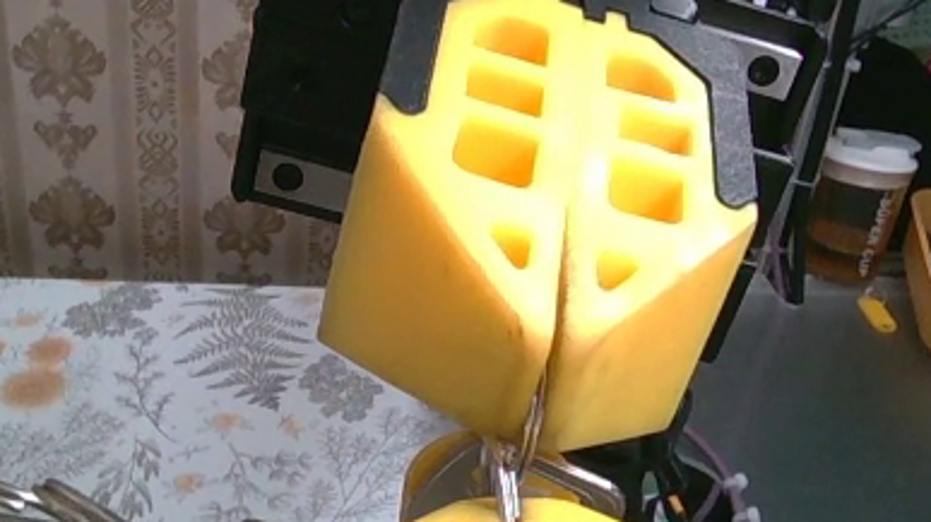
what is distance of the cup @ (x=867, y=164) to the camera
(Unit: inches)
~32.6 in
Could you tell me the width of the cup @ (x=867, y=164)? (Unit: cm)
~8.2 cm
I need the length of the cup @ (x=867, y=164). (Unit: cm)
~14.2 cm
